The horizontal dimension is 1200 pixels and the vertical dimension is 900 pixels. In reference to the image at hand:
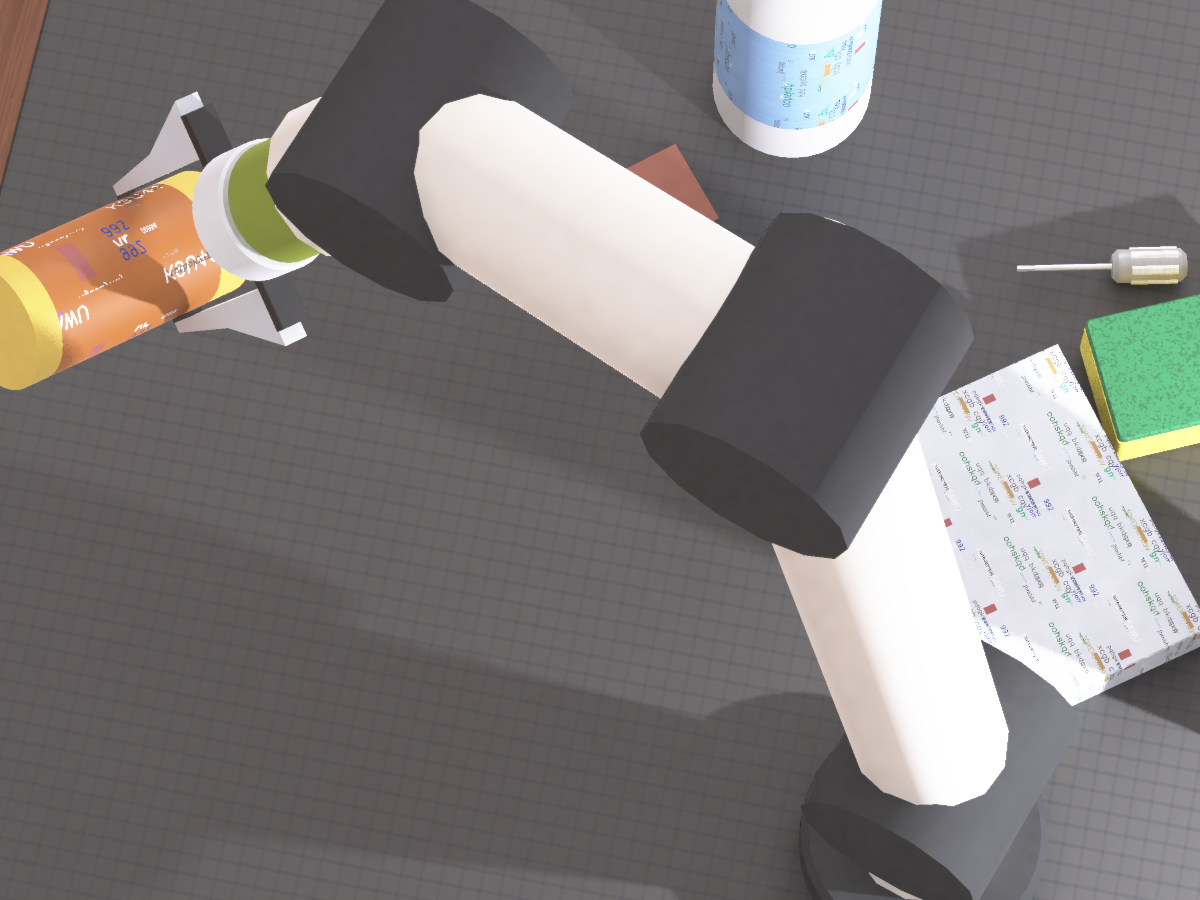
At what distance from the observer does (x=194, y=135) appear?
7.437ft

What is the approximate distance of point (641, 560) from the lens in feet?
8.462

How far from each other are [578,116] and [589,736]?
14.04 inches

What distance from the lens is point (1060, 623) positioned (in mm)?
2533

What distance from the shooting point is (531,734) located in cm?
254.8

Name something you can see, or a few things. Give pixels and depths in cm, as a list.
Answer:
- bottle [103, 281]: 229.1 cm
- screwdriver [1134, 265]: 261.3 cm

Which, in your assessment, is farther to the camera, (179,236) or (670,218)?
(179,236)

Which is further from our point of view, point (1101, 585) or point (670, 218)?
point (1101, 585)

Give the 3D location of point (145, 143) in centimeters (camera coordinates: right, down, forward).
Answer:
(-25.2, -17.0, 265.9)

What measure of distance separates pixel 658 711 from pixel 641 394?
0.179 m

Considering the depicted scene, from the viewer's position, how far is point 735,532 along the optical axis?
101.74 inches

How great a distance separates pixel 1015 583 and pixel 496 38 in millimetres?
554

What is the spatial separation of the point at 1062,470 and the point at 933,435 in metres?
0.071

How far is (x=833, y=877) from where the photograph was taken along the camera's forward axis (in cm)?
248.6

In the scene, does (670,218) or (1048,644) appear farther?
(1048,644)

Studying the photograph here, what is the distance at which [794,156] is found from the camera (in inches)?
104.44

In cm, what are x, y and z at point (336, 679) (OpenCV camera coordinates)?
(-14.1, 12.2, 255.8)

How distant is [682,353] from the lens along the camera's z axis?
6.515ft
